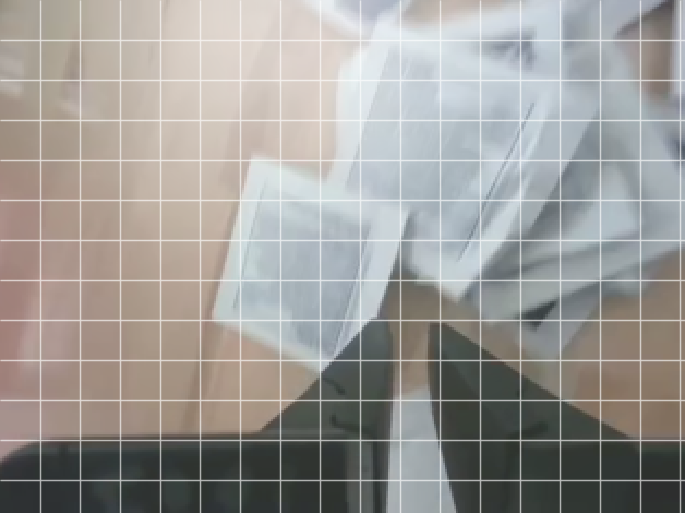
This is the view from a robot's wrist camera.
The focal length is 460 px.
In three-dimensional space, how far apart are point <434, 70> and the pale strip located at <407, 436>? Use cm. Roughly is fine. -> 9
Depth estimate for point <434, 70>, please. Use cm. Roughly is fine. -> 10
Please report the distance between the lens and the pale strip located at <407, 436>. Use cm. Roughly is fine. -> 12
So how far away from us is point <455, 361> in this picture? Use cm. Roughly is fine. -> 8
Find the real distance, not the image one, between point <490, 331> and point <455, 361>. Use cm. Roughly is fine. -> 4
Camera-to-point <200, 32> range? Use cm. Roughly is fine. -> 14
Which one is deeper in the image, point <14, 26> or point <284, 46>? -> point <14, 26>
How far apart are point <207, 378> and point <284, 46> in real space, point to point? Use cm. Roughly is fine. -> 10
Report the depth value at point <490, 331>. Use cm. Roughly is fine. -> 12
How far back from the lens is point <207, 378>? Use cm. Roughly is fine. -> 14
